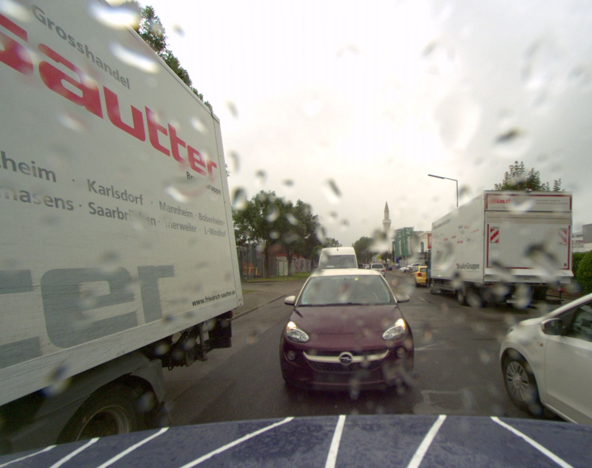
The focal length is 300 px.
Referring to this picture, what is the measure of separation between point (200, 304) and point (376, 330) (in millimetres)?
2062

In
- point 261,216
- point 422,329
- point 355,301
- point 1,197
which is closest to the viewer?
point 1,197

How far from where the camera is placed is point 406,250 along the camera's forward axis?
39.4 meters

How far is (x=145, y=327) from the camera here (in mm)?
2528

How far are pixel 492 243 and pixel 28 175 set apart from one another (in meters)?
9.38

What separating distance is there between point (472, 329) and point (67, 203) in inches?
309

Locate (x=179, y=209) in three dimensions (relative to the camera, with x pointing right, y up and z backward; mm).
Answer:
(-1158, 226, -3344)

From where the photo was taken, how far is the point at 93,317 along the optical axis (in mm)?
2118

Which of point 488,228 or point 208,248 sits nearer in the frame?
point 208,248

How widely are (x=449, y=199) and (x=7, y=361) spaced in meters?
9.36

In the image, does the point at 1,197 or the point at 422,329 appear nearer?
the point at 1,197

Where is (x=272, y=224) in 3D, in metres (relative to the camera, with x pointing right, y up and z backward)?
(-1.94, 0.79, -29.01)

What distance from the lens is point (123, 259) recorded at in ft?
8.11

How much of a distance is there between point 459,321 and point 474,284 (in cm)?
163

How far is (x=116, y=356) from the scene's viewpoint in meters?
2.20

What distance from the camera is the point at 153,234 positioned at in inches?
113

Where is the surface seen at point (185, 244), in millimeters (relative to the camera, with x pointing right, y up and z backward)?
(-1112, -130, -3332)

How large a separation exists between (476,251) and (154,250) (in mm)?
8755

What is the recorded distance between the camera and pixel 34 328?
1.78 metres

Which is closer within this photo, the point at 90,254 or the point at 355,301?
the point at 90,254

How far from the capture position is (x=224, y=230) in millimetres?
4261

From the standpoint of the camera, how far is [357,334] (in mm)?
3350

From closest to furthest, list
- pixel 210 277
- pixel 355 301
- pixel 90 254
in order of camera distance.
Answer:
pixel 90 254, pixel 210 277, pixel 355 301
